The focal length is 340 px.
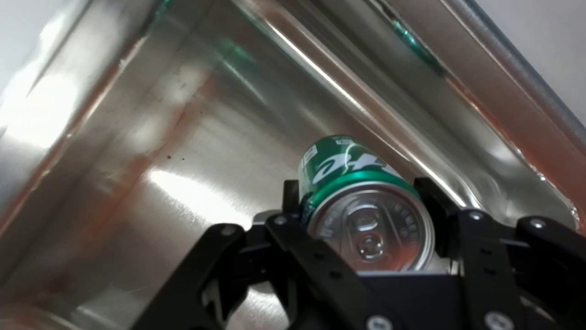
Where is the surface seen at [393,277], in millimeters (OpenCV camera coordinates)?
(28, 32, 96)

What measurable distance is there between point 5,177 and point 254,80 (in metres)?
0.163

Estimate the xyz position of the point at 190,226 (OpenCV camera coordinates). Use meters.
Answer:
(-0.093, 0.054, 0.300)

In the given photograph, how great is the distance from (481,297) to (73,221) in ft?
0.977

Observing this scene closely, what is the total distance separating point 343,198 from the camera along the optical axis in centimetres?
13.8

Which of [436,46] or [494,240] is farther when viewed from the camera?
[436,46]

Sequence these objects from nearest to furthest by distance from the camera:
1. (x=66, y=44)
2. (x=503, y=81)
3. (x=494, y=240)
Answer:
(x=494, y=240), (x=66, y=44), (x=503, y=81)

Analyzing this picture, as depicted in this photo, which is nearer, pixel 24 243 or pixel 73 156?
pixel 73 156

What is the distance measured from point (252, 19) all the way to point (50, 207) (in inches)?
7.27

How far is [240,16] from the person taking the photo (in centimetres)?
23.2

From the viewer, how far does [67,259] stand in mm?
292

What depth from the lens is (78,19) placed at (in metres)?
0.153

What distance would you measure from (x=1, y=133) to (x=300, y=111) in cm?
18.5

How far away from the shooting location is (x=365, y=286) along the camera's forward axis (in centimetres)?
8.1

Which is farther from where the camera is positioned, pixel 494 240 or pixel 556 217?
pixel 556 217

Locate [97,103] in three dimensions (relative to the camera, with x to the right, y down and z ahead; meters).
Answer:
(-0.098, -0.031, 0.167)

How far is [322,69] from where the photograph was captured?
259 millimetres

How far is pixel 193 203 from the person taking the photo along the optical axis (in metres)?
0.293

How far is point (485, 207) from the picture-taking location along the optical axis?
282 mm

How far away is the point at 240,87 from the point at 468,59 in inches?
6.25

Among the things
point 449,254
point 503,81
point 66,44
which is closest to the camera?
point 449,254

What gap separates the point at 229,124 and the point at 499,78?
0.615 ft

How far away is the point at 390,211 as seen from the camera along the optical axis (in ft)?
0.463
